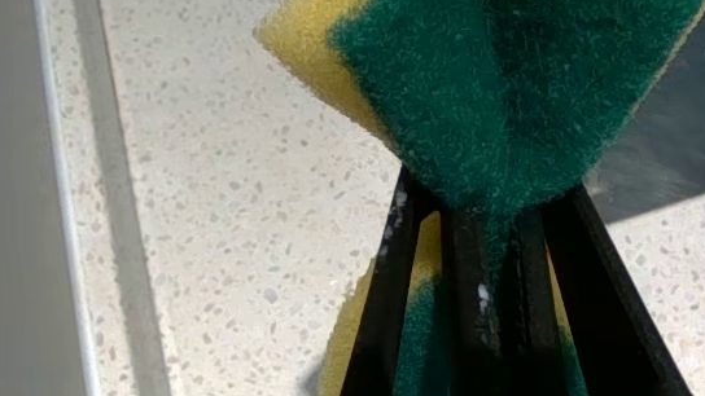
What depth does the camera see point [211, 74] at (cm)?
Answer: It's roughly 38.0 centimeters from the lens.
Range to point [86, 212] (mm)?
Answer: Roughly 303 millimeters from the viewpoint.
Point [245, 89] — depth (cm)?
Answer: Roughly 37.4 centimeters from the viewpoint.
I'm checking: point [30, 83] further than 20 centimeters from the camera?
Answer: Yes.
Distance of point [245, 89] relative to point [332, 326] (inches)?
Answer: About 4.6 inches, straight-line.
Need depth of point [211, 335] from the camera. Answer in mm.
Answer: The depth is 325 millimeters.
